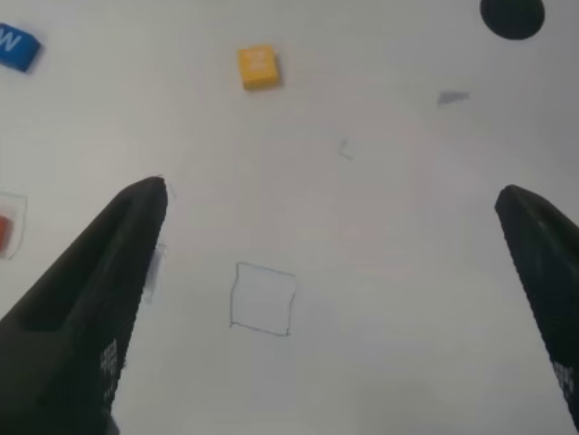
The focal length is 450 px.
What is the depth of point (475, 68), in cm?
39.1
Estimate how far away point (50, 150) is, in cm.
36.6
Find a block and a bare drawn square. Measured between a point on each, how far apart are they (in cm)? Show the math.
Block: pixel (14, 46), depth ≈ 36.4 cm
Bare drawn square: pixel (263, 291), depth ≈ 35.2 cm
Gap across the image ≈ 28.5 cm
Depth gap = 36.4 - 35.2 = 1.2 cm
Distance = √(gap across the image² + depth gap²) = √(28.5² + 1.2²) = 28.5 cm
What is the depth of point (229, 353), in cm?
34.3
